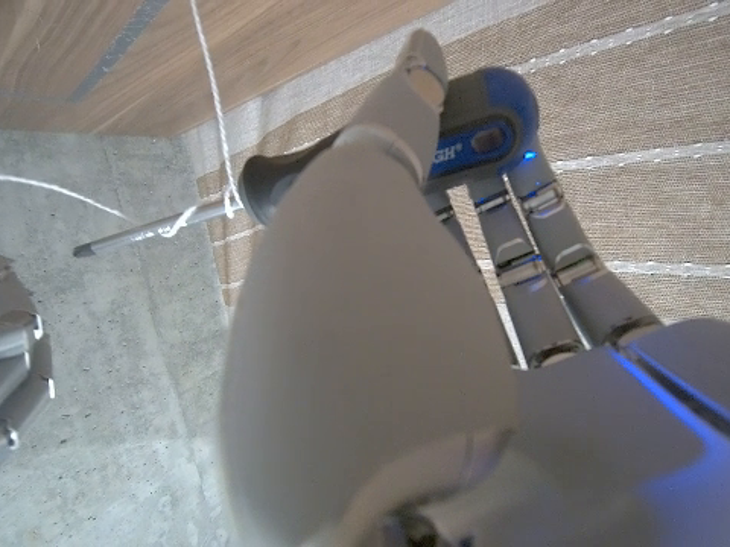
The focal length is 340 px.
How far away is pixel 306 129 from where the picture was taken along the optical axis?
0.598 meters

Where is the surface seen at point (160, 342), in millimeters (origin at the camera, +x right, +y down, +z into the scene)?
(-505, 161, 884)

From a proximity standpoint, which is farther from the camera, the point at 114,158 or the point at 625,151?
the point at 114,158

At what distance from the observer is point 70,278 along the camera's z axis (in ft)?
2.588

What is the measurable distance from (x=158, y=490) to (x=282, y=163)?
101.9 centimetres

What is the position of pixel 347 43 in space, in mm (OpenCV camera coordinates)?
(-21, -285, 473)

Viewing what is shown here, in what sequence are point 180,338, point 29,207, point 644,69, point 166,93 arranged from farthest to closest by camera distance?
point 180,338, point 29,207, point 166,93, point 644,69

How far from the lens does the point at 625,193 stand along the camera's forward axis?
340mm

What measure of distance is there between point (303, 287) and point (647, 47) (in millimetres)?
434

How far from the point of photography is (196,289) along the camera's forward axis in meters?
0.947

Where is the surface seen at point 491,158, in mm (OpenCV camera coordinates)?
(43, -36, 112)

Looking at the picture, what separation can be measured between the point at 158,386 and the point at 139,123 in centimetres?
56.2

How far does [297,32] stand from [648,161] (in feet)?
1.393

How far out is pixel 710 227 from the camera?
0.300 m

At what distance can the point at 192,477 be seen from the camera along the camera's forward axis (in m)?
0.903

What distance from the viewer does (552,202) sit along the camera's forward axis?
108 millimetres

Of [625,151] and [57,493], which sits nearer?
[625,151]

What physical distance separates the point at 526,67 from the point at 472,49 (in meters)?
0.069

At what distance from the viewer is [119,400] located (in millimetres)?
816

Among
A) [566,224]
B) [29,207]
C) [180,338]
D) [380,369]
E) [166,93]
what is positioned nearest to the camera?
[380,369]

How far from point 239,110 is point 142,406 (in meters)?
0.670

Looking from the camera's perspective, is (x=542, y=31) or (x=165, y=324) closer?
(x=542, y=31)

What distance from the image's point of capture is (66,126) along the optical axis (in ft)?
2.483
